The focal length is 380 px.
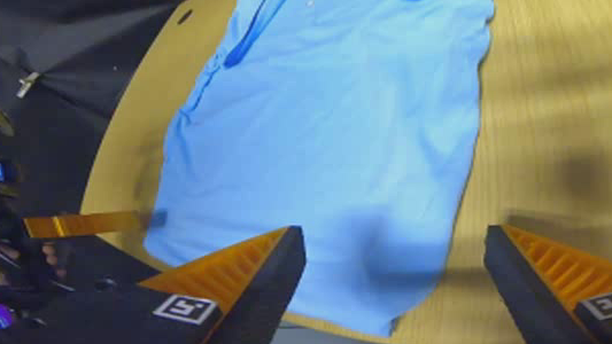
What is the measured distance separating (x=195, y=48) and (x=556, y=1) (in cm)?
60.2

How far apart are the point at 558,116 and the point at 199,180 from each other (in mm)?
367

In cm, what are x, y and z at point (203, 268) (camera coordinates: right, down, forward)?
(-3.6, 3.9, 12.2)

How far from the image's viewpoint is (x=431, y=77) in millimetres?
261

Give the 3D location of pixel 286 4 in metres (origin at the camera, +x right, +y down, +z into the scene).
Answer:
(-0.036, -0.259, 0.459)

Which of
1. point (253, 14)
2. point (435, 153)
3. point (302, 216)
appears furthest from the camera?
point (253, 14)

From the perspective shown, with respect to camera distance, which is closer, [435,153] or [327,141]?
[435,153]

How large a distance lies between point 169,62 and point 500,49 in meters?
0.663

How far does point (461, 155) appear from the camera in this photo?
0.733ft

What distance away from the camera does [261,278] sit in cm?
11.7

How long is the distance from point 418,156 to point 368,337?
0.149 meters

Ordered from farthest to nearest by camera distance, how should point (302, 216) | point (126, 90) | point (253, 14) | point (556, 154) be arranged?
point (126, 90) > point (253, 14) > point (302, 216) > point (556, 154)

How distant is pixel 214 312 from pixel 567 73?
0.245 m

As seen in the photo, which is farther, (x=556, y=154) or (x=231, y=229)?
(x=231, y=229)

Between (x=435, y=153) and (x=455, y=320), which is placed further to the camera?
(x=435, y=153)

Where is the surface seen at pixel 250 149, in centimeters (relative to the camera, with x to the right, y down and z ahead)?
(-5.7, -2.4, 37.5)

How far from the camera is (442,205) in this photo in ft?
0.726

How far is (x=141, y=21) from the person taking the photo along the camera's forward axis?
0.820 m

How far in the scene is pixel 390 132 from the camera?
270mm

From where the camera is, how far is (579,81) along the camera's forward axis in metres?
0.180

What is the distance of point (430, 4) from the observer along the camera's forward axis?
0.943 ft

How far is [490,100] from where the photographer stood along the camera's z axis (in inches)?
8.74

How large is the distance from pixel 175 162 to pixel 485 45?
15.80 inches
